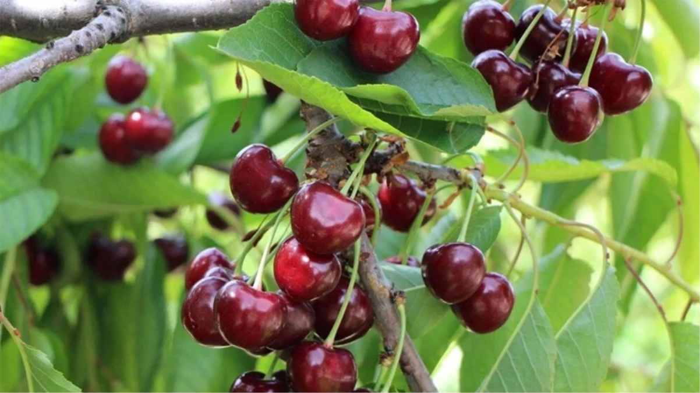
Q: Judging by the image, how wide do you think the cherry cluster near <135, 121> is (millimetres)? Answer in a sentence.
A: It's about 30 mm across.
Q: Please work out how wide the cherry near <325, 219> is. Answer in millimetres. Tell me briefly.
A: Something like 23 mm.
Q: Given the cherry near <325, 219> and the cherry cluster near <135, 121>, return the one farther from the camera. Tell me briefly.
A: Looks like the cherry cluster.
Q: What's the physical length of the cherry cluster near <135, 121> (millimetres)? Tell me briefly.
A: 51 mm end to end.
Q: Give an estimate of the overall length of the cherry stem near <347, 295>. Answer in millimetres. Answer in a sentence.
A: It measures roughly 36 mm.
